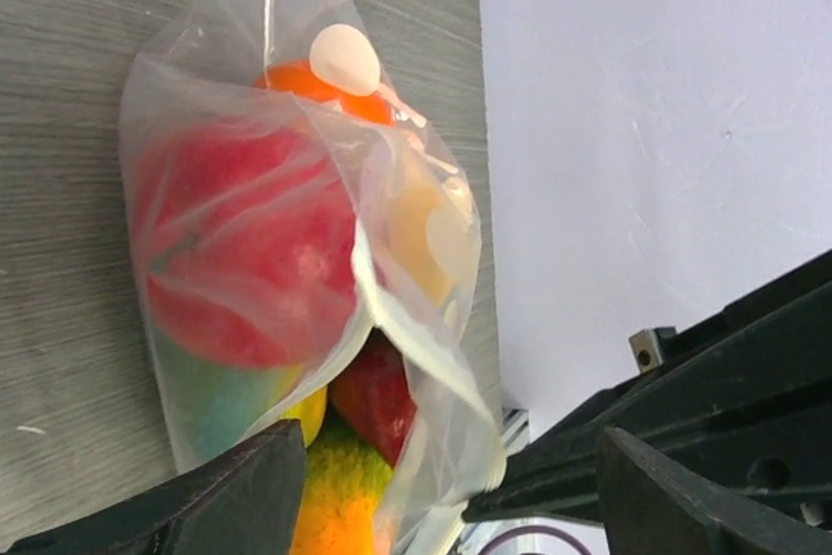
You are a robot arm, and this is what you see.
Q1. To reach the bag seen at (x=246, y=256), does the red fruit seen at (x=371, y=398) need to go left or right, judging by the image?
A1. left

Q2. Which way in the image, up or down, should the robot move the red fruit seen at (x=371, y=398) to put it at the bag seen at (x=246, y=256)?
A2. up

